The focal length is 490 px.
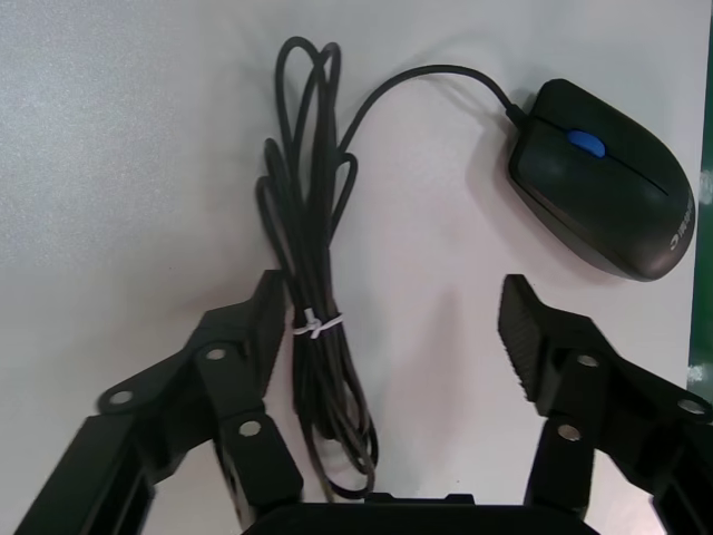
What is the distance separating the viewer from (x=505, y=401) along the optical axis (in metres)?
0.215

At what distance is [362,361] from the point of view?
189mm

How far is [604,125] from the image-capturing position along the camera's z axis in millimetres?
203

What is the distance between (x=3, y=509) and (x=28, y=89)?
12.8cm

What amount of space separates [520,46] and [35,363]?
21.2cm

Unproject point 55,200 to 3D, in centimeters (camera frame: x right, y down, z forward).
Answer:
(-9.1, -2.0, 14.8)

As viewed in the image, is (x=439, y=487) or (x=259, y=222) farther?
(x=439, y=487)

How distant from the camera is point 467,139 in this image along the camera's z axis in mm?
196

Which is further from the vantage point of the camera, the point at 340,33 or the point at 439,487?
the point at 439,487

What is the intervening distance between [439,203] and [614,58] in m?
0.112

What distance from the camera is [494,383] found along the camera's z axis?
0.698ft

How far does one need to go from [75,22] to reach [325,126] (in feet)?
0.261

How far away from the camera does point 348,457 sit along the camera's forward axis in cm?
19.0

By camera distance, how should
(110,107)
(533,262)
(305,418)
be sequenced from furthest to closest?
(533,262) → (305,418) → (110,107)

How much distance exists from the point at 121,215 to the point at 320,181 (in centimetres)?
6.4

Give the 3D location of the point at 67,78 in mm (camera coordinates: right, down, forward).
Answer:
(-85, -56, 145)

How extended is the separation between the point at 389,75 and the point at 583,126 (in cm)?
8.6

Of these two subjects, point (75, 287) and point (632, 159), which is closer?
point (75, 287)

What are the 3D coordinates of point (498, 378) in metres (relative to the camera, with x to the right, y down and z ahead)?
(0.063, 0.049, 0.213)

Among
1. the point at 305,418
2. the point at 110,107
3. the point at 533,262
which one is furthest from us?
the point at 533,262

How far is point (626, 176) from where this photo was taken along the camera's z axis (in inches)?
8.08

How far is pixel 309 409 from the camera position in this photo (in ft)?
0.582

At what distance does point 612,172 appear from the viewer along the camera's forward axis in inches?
8.01
